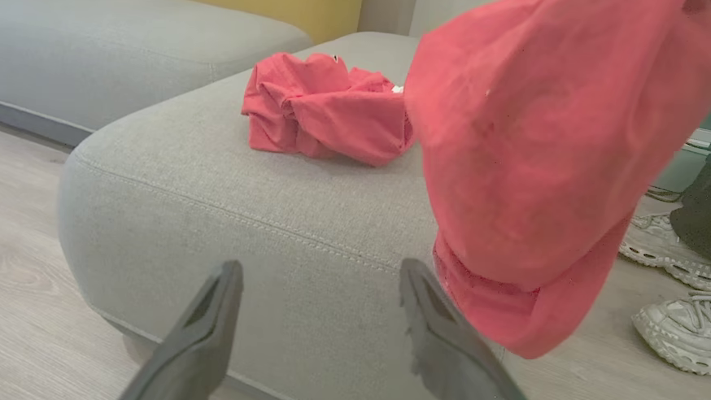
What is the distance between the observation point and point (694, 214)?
3.442ft

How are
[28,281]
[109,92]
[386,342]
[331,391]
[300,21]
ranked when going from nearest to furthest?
[386,342] → [331,391] → [28,281] → [109,92] → [300,21]

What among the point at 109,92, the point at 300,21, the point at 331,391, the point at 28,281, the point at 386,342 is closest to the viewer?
the point at 386,342

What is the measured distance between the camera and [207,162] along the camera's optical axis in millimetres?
444

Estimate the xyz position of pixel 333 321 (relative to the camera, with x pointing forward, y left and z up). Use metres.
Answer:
(0.393, 0.023, -0.123)

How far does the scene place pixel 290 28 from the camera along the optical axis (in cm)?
117.0

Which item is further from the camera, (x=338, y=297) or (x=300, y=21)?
(x=300, y=21)

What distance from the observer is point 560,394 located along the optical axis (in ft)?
2.271

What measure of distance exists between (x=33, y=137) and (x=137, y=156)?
3.341ft

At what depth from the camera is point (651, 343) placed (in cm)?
80.0

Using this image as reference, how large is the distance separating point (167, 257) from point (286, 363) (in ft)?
0.601

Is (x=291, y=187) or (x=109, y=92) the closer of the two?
(x=291, y=187)

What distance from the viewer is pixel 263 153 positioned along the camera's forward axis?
17.87 inches

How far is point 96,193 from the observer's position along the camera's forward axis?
17.69 inches

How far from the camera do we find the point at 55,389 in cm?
53.8

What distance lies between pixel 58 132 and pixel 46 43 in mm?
241

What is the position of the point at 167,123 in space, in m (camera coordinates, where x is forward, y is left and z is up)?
(0.513, 0.248, 0.101)

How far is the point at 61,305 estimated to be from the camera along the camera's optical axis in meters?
0.664

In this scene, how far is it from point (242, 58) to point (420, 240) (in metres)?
0.723

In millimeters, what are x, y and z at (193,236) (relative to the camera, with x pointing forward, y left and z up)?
(416, 176, -40)

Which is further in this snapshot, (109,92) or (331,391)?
(109,92)

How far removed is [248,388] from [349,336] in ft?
0.759

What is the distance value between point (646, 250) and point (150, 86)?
1330 millimetres
